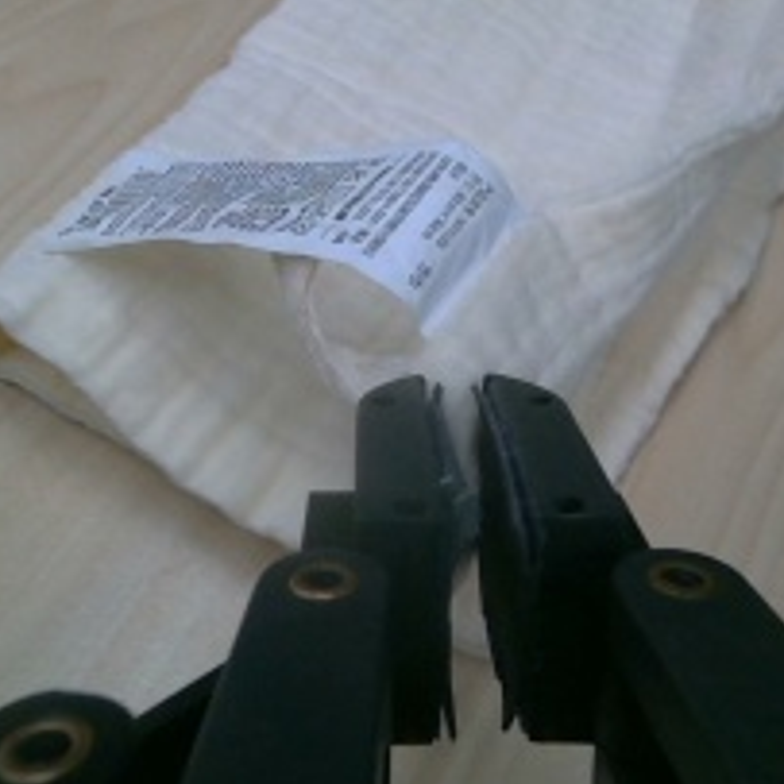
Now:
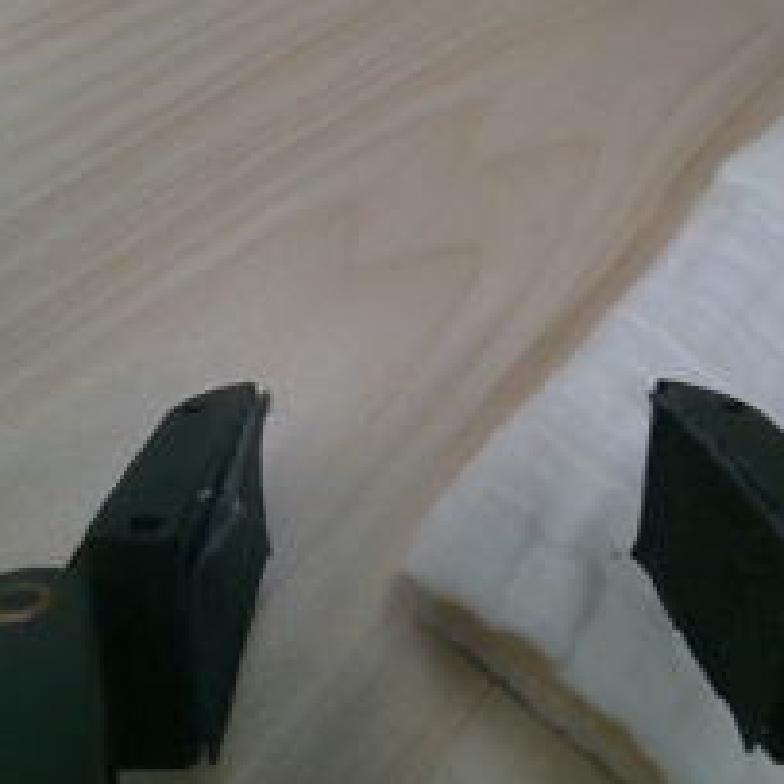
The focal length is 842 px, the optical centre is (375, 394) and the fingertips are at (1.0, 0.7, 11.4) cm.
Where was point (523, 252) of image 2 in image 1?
[139, 77]
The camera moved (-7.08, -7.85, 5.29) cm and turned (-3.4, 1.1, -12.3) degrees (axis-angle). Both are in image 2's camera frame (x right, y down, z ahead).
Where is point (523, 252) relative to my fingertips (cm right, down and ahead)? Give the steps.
Match in image 1: (139, 77)
Lens distortion: small
Corrected for the turn = (139, 77) rotated by (3.4, -1.1, 12.3) degrees = (196, -29)
Shift in x = 196 - 523 = -327 px
Pixels from centre = 196 - 375 = -179 px
Depth = (focal length · move right - pixels from centre · move ahead) / shift = (842 · (-7.08) - (-179) · 5.29) / (-327) = (-5961.36 - (-946.91)) / (-327) = -5014.45 / (-327) = 15.3 cm
Right of the camera = (x - centre x) · depth / focal length = (523 - 375) · 15.3 / 842 = 2.7 cm
Down from the camera = (y - centre y) · depth / focal length = (252 - 394) · 15.3 / 842 = -2.6 cm
Offset = (right, down, depth) - fingertips = (2.7, -2.6, 15.3) - (1.0, 0.7, 11.4) = (1.7, -3.3, 3.9) cm
Between the fingers? no
